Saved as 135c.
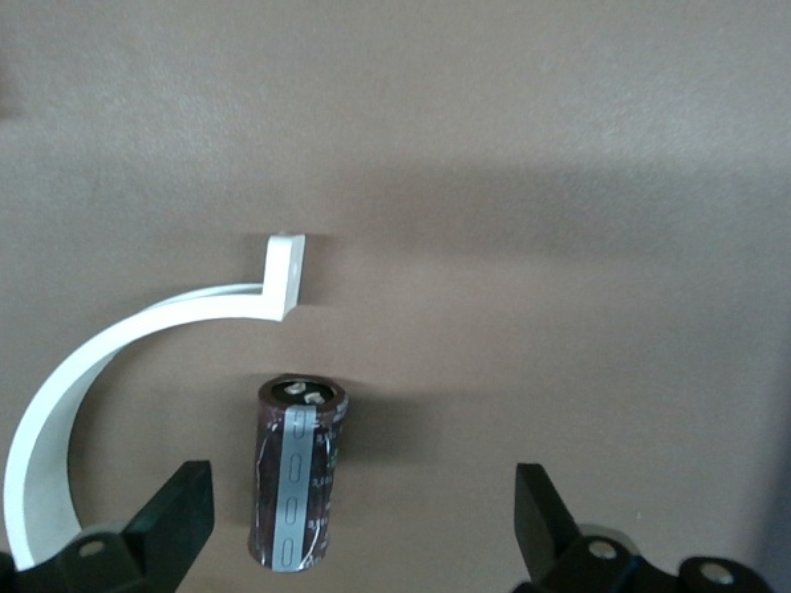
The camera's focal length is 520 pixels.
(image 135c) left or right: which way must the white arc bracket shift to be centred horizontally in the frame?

Right

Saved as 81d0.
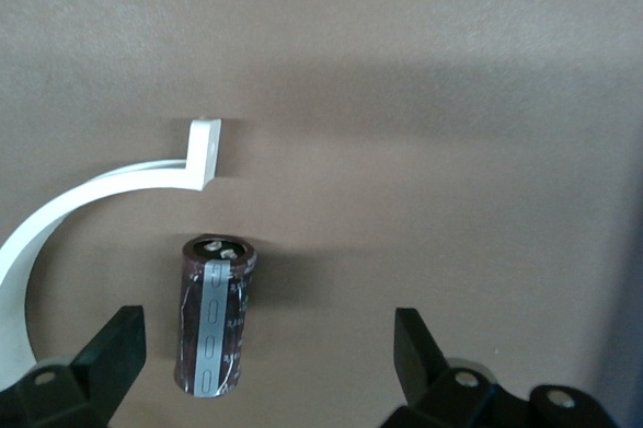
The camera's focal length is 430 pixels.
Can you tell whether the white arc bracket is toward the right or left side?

Left

